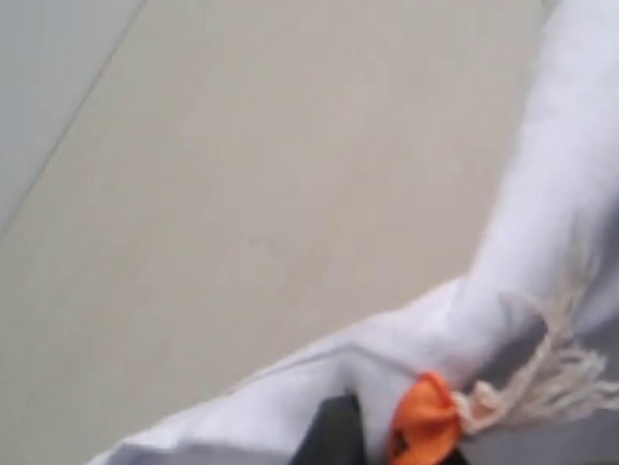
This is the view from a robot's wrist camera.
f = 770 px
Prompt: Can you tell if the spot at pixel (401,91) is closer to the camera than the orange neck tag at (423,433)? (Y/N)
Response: N

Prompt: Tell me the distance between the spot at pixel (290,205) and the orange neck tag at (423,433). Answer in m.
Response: 0.449 m

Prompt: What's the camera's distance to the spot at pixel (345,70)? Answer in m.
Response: 0.554 m

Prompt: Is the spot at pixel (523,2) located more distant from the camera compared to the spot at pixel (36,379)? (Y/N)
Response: N

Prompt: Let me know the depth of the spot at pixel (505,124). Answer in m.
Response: 0.481 m

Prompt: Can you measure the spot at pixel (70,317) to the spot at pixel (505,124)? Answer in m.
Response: 0.363 m

